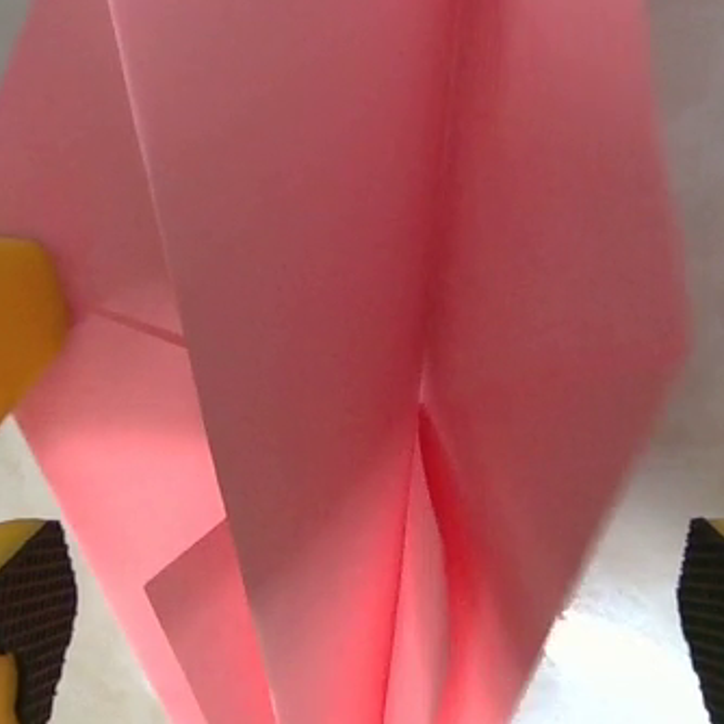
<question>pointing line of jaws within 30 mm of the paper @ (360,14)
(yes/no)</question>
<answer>no</answer>
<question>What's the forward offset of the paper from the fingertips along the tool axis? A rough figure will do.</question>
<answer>about 36 mm</answer>
